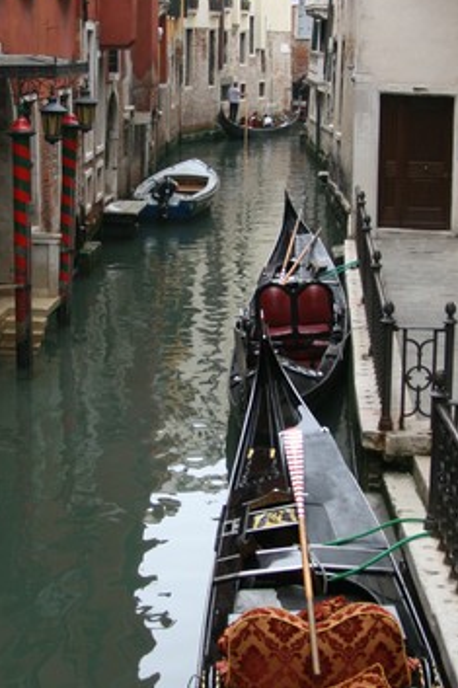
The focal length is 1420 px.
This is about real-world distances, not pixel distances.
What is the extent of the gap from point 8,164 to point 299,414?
297 inches

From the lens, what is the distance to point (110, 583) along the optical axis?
8132 millimetres

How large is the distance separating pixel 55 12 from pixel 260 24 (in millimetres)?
32364

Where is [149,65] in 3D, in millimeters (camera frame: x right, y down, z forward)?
(-1395, -4854, 24692)

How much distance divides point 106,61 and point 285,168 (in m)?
10.7

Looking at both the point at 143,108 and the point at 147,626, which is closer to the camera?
the point at 147,626

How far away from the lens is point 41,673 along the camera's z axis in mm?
6949

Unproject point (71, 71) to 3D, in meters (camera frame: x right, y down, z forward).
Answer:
(-1.63, -2.81, 14.58)

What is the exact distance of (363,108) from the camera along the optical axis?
56.2 ft

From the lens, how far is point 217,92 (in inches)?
1645

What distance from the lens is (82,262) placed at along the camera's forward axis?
18159 mm

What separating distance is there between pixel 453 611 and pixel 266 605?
0.80 m

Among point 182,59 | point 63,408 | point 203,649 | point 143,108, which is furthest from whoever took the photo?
point 182,59

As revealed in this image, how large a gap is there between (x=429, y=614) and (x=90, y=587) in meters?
2.50

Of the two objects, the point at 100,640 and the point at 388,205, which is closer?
the point at 100,640

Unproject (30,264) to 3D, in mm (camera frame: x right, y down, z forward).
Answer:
(-1825, -733, 12961)

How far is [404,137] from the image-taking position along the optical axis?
17.2m

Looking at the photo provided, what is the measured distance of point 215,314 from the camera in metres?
16.0

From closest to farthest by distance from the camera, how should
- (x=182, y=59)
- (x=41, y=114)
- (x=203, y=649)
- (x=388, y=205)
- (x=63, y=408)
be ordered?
(x=203, y=649), (x=63, y=408), (x=41, y=114), (x=388, y=205), (x=182, y=59)

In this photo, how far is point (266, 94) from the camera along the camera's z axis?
4936cm

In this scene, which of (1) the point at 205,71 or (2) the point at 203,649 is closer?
(2) the point at 203,649

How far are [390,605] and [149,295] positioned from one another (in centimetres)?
1138

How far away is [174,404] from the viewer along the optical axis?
12.1 m
